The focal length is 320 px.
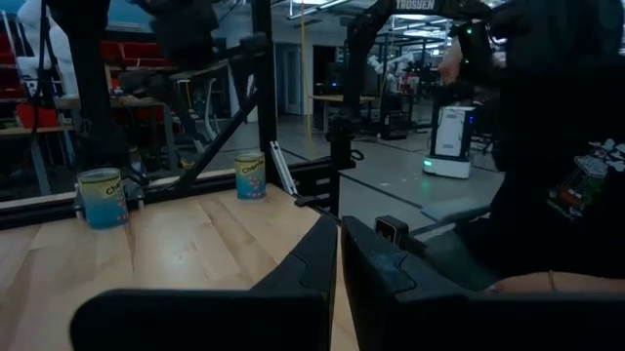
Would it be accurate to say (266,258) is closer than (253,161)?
Yes

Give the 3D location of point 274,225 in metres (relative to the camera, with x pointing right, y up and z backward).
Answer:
(-0.074, -0.087, -0.580)

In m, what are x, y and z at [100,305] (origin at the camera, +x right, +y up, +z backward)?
(-0.024, -0.014, -0.034)

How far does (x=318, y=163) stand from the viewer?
897mm

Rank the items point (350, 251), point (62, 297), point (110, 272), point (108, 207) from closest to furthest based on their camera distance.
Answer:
point (350, 251) < point (62, 297) < point (110, 272) < point (108, 207)

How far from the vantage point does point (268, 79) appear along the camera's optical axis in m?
0.734

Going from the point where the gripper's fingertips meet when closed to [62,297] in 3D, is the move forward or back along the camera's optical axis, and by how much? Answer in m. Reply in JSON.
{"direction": "forward", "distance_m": 0.278}

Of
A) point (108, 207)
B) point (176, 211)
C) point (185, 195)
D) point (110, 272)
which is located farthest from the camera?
point (185, 195)

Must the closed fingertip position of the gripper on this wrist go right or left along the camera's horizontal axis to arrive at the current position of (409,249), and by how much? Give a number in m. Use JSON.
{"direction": "right", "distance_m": 0.124}

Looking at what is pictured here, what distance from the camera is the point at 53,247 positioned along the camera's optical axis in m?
0.508

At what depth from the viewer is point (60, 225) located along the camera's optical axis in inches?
23.03

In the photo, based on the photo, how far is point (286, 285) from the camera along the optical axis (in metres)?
0.061

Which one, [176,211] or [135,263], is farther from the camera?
[176,211]

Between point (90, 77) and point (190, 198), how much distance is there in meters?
0.300

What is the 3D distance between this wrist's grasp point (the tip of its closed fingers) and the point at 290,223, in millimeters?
488

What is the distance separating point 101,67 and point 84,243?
0.315 meters

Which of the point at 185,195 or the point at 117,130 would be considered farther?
the point at 185,195

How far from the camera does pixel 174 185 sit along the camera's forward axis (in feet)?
2.354

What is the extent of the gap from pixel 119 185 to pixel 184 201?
14.5cm

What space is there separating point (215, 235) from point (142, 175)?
28.1 cm

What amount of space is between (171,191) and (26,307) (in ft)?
1.186

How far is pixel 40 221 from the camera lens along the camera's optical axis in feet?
1.987

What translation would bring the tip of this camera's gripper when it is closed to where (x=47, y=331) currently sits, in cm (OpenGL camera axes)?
(-29.6, -14.5, -22.5)

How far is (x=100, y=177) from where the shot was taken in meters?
0.546

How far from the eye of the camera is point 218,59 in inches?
16.19

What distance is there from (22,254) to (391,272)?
636mm

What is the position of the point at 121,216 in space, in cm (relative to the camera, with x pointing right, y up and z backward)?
(-36.0, -7.2, -58.4)
